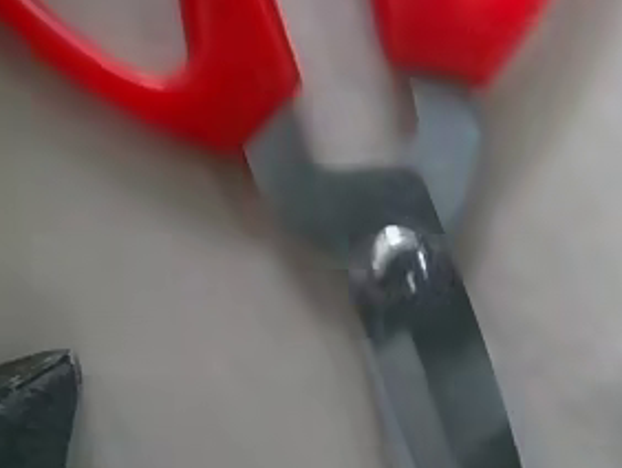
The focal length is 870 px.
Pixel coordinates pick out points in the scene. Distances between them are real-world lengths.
The segment joining the point at column 340, row 243 and the point at column 177, row 396 has a length of 1 in.
The point at column 340, row 243 lies at roughly 4 in from the camera.
The vector from the point at column 616, row 378 to the point at column 287, row 96 has a length of 2 in.
